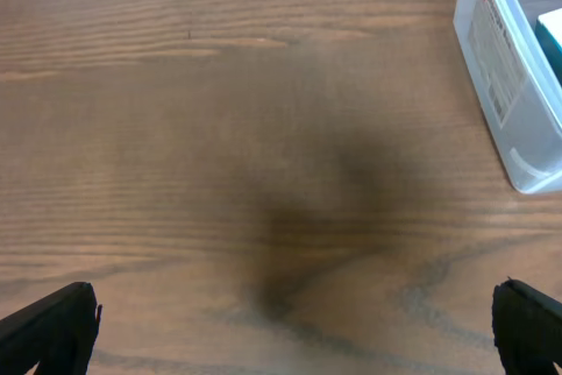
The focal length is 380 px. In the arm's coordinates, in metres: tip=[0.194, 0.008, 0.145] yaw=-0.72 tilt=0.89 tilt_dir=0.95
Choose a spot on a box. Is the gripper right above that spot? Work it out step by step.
Box: pixel (561, 157)
Spot straight below the gripper: (334, 324)
Gap right in the picture ≈ 0.122 m
Gap up in the picture ≈ 0.076 m
Picture right, in the arm's axes = (cos(yaw), sin(yaw)) = (cos(-0.72), sin(-0.72)) = (0.752, -0.659)
Picture up, in the arm's axes = (-sin(yaw), cos(yaw)) = (0.659, 0.752)
Move = gap right × picture right + gap up × picture up = 0.122 × (0.752, -0.659) + 0.076 × (0.659, 0.752) = (0.142, -0.023) m
Goal = tip + move = (0.194, 0.008) + (0.142, -0.023) = (0.336, -0.015) m
Length of the move = √(0.142² + (-0.023)²) = 0.144 m
Lined up (within 0.02 m)? 0.144 ≥ 0.02, so no
